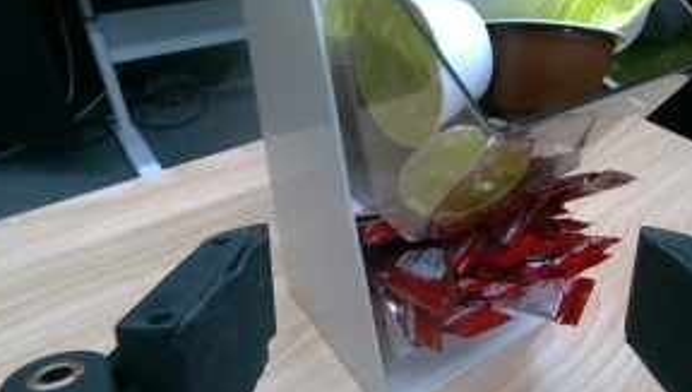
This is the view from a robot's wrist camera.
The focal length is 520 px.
Distance from camera: which is greater, the capsules at (428, 63) or the red sachets at (493, 268)?
[a] the capsules
[b] the red sachets
[b] the red sachets
I'm wondering how far the capsules at (428, 63) is from pixel (476, 85).
[a] 0.5 in
[b] 1.0 in
[c] 0.1 in
[d] 0.3 in
[b] 1.0 in
Could you estimate how far pixel (376, 87) is from the camera?
[a] 7.6 in
[b] 11.6 in
[c] 17.7 in
[a] 7.6 in
